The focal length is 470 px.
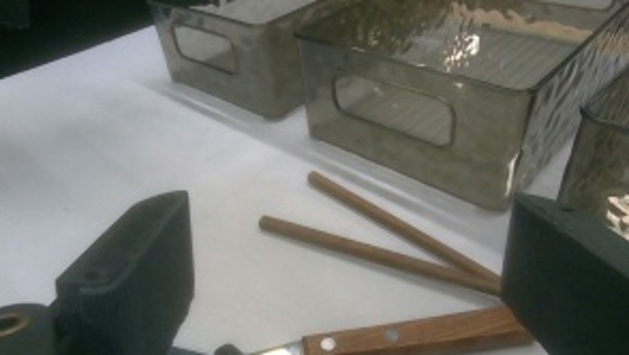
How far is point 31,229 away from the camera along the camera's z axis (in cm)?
28.4

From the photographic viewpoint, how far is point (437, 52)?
1.421 feet

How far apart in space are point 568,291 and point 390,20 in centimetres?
32.7

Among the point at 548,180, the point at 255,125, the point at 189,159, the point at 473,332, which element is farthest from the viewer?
the point at 255,125

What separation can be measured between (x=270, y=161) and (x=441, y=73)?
0.441 feet

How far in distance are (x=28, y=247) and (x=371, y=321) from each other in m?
0.21

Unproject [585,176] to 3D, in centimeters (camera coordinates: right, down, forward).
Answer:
(11.8, 0.0, 20.4)

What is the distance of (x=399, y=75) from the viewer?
25.5 centimetres

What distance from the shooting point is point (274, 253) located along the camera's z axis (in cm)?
25.1

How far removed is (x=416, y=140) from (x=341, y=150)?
67mm

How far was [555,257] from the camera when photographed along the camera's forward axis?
83 mm

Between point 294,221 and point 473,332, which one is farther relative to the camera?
point 294,221

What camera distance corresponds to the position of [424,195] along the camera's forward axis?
0.28 meters

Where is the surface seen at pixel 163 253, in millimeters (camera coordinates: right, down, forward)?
(-26, 13, 81)

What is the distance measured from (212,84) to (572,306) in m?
0.36

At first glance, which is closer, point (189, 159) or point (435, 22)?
point (189, 159)

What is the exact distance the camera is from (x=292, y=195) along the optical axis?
29.0 cm

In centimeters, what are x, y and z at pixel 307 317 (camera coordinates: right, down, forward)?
(-0.4, 6.6, 21.7)

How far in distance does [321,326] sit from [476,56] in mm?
309

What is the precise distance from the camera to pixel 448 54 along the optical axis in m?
0.43

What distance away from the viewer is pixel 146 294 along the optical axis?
0.07 m

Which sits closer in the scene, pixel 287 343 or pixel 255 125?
pixel 287 343

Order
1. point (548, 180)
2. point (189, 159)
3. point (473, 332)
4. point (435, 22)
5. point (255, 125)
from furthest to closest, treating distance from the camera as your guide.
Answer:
point (435, 22)
point (255, 125)
point (189, 159)
point (548, 180)
point (473, 332)
